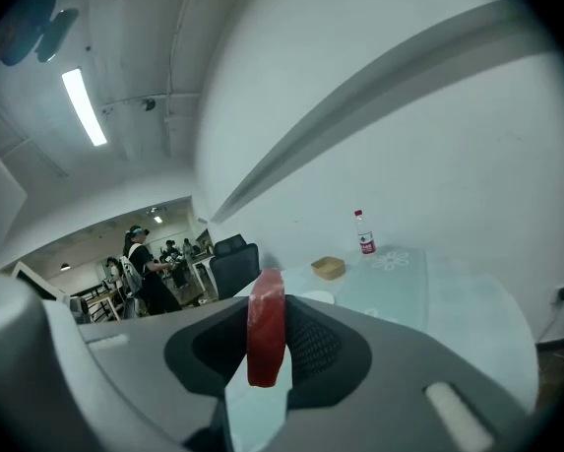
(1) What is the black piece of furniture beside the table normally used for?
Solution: It is a chair, normally used for sitting on.
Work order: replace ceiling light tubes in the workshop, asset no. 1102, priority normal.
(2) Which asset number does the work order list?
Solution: The work order lists asset number 1102.
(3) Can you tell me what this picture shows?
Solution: A gripper holds a red object over a pale table with a bottle and a small tan container on it, while a person wearing a backpack stands in the room behind.
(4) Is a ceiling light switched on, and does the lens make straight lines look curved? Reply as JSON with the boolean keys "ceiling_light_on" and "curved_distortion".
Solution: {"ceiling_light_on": true, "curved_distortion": true}
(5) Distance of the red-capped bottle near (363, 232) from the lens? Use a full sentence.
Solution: Along the camera's viewing axis, the red-capped bottle near (363, 232) is 615mm out.
